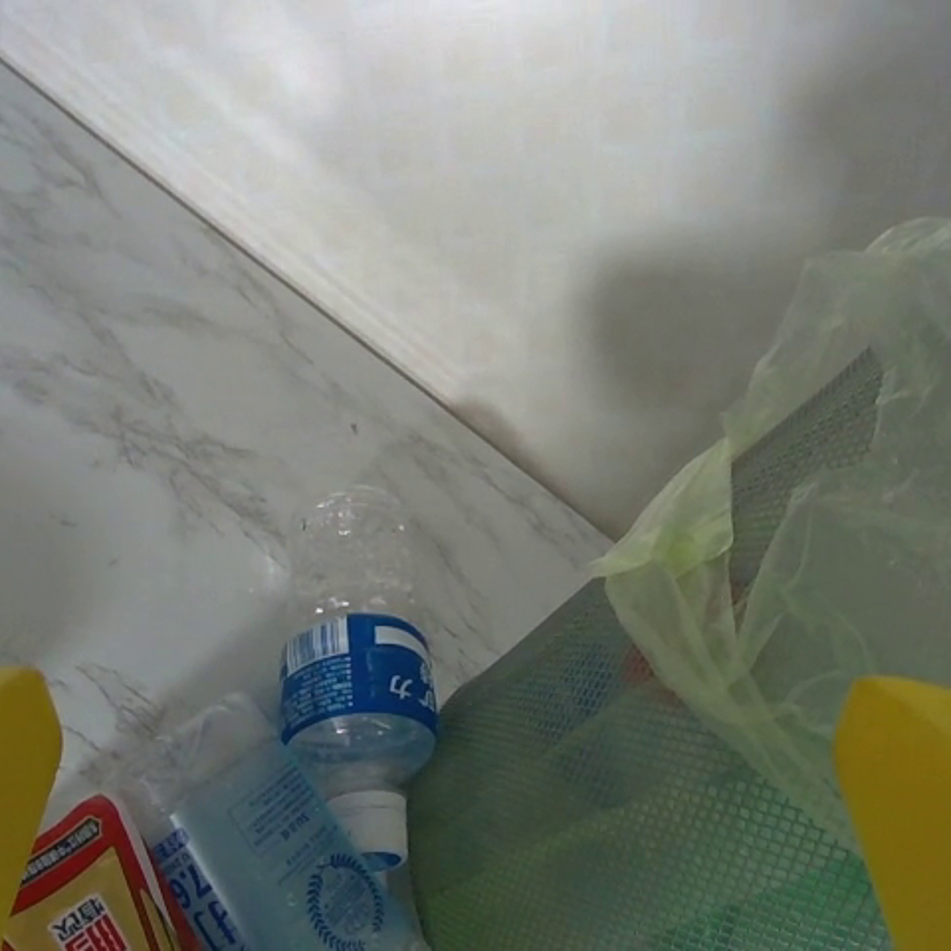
Measuring the gap starting at the gripper and ending at the red packet located at <94, 892>, which direction would the ruler point, from the camera's view, left or right?

left

Suppose a depth-based mist overlay is applied to the picture. Which of the red packet located at <94, 892> or the blue-labelled bottle located at <357, 694> would be hidden less by the mist?

the red packet

If this photo were mirrored left-to-right, would the blue-labelled bottle located at <357, 694> then appear to the right of the red packet located at <94, 892>?

no

